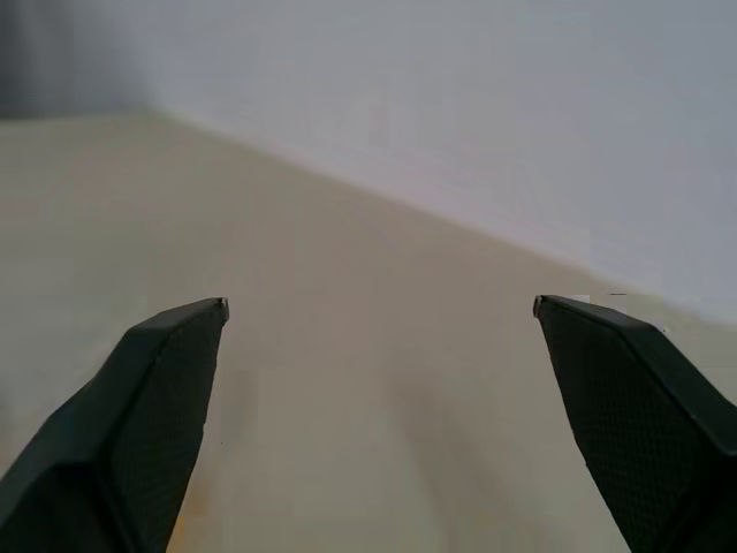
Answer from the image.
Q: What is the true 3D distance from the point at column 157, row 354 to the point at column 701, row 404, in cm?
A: 7.7
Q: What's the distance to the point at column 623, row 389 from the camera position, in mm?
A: 71
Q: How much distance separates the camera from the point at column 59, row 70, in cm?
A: 89.1
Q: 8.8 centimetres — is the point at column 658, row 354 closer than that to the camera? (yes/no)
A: yes
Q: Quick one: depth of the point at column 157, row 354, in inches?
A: 2.7
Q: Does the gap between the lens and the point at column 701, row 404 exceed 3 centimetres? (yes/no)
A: yes
